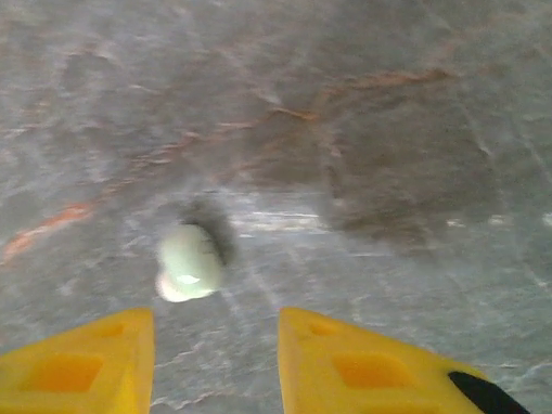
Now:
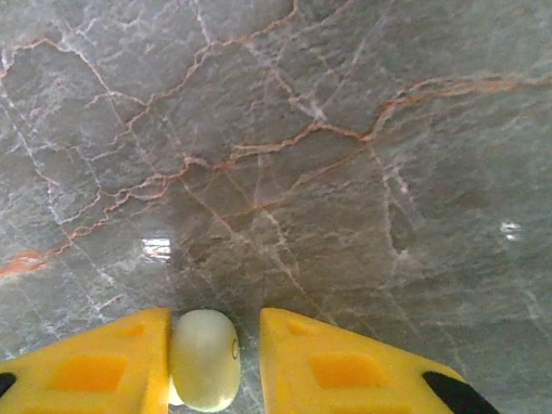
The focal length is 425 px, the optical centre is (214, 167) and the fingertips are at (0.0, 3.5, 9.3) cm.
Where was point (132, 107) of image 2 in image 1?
[148, 96]
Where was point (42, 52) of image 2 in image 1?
[86, 57]
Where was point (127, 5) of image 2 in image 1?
[144, 25]
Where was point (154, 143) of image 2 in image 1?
[164, 122]
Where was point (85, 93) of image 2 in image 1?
[115, 86]
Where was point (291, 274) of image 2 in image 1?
[263, 217]
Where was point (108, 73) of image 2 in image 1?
[132, 72]
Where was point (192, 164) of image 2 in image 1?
[191, 137]
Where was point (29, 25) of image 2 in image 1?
[77, 38]
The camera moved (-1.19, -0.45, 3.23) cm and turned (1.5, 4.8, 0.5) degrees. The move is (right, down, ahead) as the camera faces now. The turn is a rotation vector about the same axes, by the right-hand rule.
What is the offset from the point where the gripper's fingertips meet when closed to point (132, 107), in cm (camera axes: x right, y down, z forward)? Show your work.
Same point in image 1: (148, 96)
Lens distortion: small
Without the rotation = (148, 96) rotated by (-1.5, -4.8, -0.5) degrees = (111, 107)
Disparity in x = 111 − 132 = -21 px
Pixels from centre = 111 − 214 = -103 px
Depth = (focal length × move right − pixels from centre × move ahead) / disparity = (425 × (-1.19) − (-103) × 3.23) / (-21) = (-505.75 − (-332.69)) / (-21) = -173.06 / (-21) = 8.2 cm
Right of the camera = (x − centre x) × depth / focal length = (132 − 214) × 8.2 / 425 = -1.6 cm
Down from the camera = (y − centre y) × depth / focal length = (107 − 167) × 8.2 / 425 = -1.2 cm
From the fingertips = (right, down, depth) − fingertips = (-1.6, -1.2, 8.2) − (0.0, 3.5, 9.3) = (-1.6, -4.7, -1.1) cm
Between the fingers? no
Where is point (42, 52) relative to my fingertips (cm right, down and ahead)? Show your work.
Same point in image 1: (86, 57)
Lens distortion: small
Without the rotation = (86, 57) rotated by (-1.5, -4.8, -0.5) degrees = (46, 67)
Disparity in y = 67 − 52 = 15 px
Pixels from centre = 67 − 167 = -100 px
Depth = (focal length × move down − pixels from centre × move ahead) / disparity = (425 × (-0.45) − (-100) × 3.23) / 15 = (-191.25 − (-323)) / 15 = 131.75 / 15 = 8.8 cm
Right of the camera = (x − centre x) × depth / focal length = (42 − 214) × 8.8 / 425 = -3.6 cm
Down from the camera = (y − centre y) × depth / focal length = (52 − 167) × 8.8 / 425 = -2.4 cm
From the fingertips = (right, down, depth) − fingertips = (-3.6, -2.4, 8.8) − (0.0, 3.5, 9.3) = (-3.6, -5.9, -0.5) cm
Between the fingers? no
